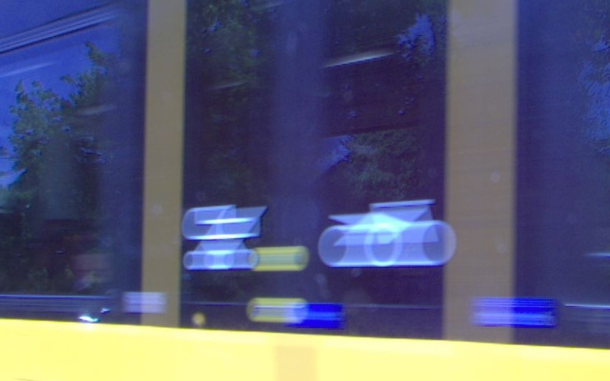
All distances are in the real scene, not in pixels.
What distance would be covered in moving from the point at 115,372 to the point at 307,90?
2.80 m

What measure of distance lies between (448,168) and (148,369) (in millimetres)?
1588

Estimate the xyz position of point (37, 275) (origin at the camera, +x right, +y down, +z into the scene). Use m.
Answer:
(-1.23, 0.40, 3.82)

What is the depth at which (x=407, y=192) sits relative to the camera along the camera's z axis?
2.47 meters

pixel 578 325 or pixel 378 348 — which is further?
pixel 378 348

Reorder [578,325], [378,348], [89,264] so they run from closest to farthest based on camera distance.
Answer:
1. [578,325]
2. [378,348]
3. [89,264]

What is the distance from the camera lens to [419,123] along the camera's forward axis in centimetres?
233

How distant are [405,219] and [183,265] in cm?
105

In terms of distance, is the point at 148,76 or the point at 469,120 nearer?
the point at 469,120

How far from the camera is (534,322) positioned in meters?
2.08

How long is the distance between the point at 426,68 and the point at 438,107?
0.63ft

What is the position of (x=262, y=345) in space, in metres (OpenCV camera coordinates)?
(-0.15, 0.54, 2.79)

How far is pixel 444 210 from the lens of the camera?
2.33m

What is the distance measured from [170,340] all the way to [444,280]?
1.30 m

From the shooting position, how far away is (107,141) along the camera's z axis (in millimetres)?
3577

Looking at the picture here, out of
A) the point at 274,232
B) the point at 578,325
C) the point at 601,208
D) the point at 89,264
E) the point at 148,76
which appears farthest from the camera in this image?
the point at 148,76

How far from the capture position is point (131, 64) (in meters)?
3.78

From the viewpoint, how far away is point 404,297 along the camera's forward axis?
2389mm

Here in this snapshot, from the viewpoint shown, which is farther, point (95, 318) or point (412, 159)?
point (95, 318)

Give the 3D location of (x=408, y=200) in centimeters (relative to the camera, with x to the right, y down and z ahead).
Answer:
(33, 3, 241)

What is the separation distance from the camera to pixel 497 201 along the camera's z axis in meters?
2.40

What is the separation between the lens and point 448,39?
237 centimetres

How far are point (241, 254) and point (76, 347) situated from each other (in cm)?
110
